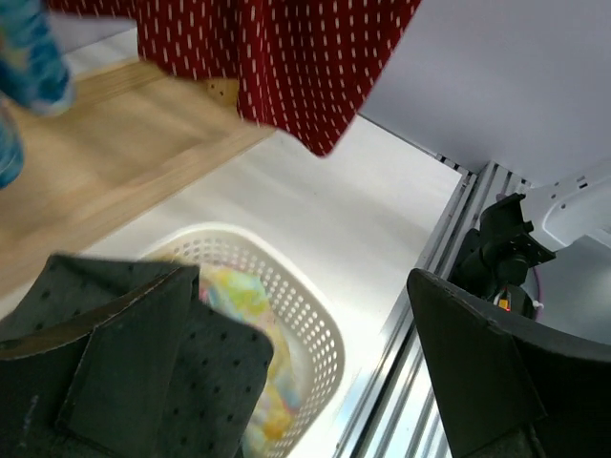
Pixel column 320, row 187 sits 59.8 cm from the camera.
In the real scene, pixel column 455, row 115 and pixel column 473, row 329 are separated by 72.2 cm, point to point.
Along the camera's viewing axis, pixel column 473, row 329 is 9.6 cm out.
